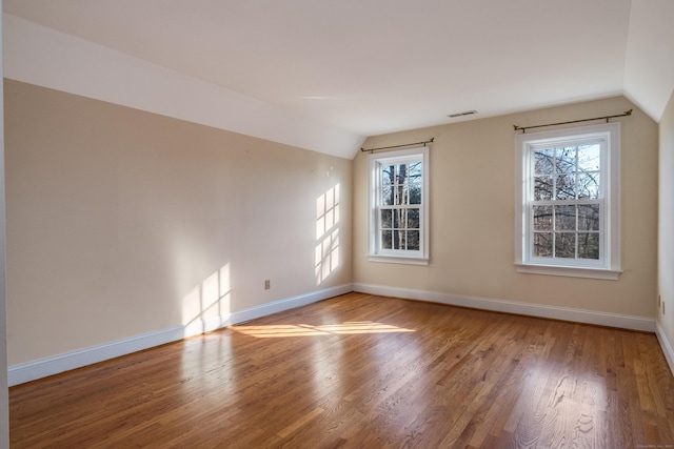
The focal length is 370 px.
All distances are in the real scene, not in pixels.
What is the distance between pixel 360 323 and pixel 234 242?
175 cm

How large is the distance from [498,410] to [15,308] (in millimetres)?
3418

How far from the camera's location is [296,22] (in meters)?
2.52

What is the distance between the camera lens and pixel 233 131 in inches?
166

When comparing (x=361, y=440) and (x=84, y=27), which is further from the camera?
(x=84, y=27)

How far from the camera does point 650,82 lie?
309cm

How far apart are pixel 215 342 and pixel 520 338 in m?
3.06

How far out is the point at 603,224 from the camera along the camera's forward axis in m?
4.13

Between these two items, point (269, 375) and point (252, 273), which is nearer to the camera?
point (269, 375)

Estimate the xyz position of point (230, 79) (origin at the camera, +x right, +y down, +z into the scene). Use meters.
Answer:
(-1.03, -1.40, 3.52)

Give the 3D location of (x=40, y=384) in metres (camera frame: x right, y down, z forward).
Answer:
(-2.17, 1.17, 2.69)

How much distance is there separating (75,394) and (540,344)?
12.8 feet

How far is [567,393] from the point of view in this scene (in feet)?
8.29

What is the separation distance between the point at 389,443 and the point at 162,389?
64.9 inches

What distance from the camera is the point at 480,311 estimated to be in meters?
4.77

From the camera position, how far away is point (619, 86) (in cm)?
373

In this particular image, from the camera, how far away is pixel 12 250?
8.67 ft

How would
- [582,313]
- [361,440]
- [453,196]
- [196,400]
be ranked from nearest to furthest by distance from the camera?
[361,440], [196,400], [582,313], [453,196]

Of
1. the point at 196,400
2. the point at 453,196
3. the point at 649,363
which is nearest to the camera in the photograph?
the point at 196,400

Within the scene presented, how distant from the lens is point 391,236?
19.2ft

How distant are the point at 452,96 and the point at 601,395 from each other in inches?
119

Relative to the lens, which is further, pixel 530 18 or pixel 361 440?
pixel 530 18

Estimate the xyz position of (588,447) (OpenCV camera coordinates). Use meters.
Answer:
(1.33, 1.18, 1.94)
